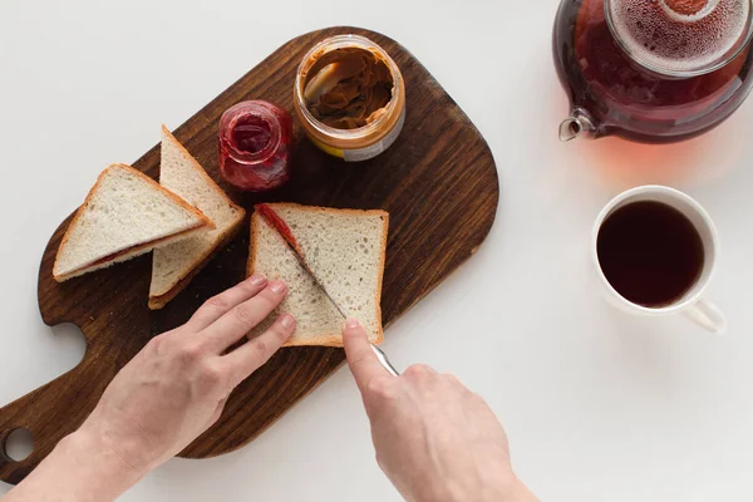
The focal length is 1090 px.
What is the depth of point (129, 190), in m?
0.794
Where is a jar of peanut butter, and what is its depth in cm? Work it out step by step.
Position in the image: (350, 97)
Edge pixels: (331, 38), (368, 158)
Size in the image = sqrt((368 - 331)**2 + (158 - 38)**2) = 126 px
Actual size ~ 8.8 cm
Depth = focal length * actual size / size in the image = 1090 * 8.8 / 126 = 76.1 cm
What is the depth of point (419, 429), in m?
0.679
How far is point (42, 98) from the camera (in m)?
0.845
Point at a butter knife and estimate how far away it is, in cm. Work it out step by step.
Position in the image: (305, 266)
Edge pixels: (260, 205), (394, 375)
Size in the image = sqrt((394 - 260)**2 + (375 - 205)**2) = 216 px
Actual size ~ 15.9 cm
Depth = focal length * actual size / size in the image = 1090 * 15.9 / 216 = 80.2 cm
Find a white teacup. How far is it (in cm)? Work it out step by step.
Position in the image: (710, 255)
Edge pixels: (634, 188), (718, 334)
Size in the image = sqrt((718 - 634)**2 + (334 - 188)**2) = 168 px
Actual size ~ 11.6 cm
Depth = focal length * actual size / size in the image = 1090 * 11.6 / 168 = 75.3 cm
